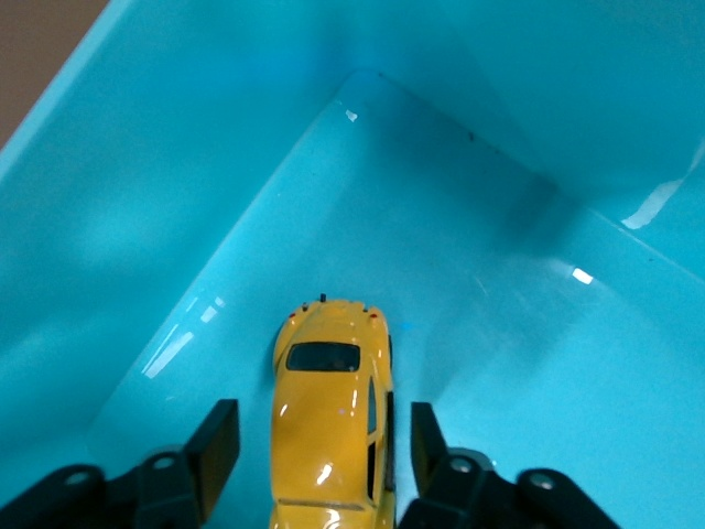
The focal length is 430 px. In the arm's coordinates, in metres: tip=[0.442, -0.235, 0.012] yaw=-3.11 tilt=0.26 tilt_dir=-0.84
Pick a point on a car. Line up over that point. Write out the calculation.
Car: pixel (331, 419)
Going straight down, the gripper lands at: (327, 421)
Error right in the image ≈ 0.006 m
Error up in the image ≈ 0.006 m
Image right, in the arm's axes = (cos(yaw), sin(yaw)) = (cos(-3.11), sin(-3.11)) = (-1.000, -0.032)
Image up, in the arm's axes = (-sin(yaw), cos(yaw)) = (0.032, -1.000)
Move = error right × image right + error up × image up = 0.006 × (-1.000, -0.032) + 0.006 × (0.032, -1.000) = (-0.006, -0.006) m
Target = tip + move = (0.442, -0.235) + (-0.006, -0.006) = (0.436, -0.241) m
Length of the move = √((-0.006)² + (-0.006)²) = 0.008 m
Lined up already (within 0.02 m)? 0.008 < 0.02, so yes
